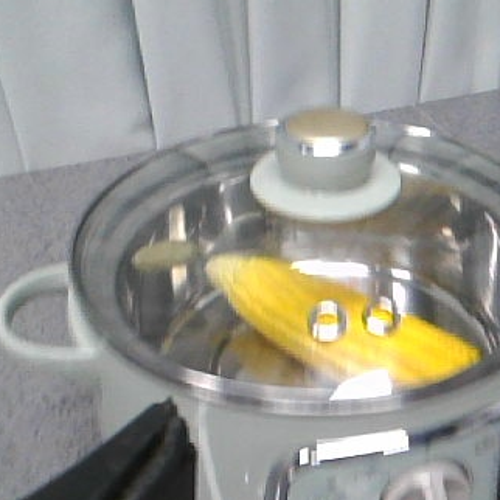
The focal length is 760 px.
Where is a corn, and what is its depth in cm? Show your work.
Location: (281, 300)
Edge pixels: (317, 370), (352, 289)
Size in pixels = sqrt((352 - 317)**2 + (370 - 289)**2) = 88 px
Physical size ~ 4.8 cm
Depth = focal length * physical size / size in pixels = 760 * 4.8 / 88 = 41.5 cm
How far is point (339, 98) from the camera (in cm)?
79.1
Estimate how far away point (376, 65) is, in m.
0.776
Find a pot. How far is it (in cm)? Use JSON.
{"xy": [286, 342], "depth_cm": 39.8}
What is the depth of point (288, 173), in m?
0.339
